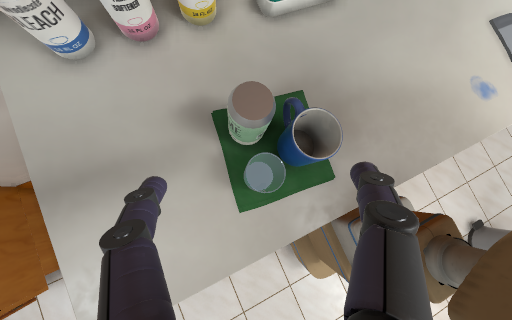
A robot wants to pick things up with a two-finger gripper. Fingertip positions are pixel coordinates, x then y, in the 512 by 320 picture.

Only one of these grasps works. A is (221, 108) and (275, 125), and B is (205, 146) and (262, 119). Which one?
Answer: A

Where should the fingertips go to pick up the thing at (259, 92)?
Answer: [[220, 105], [279, 120]]

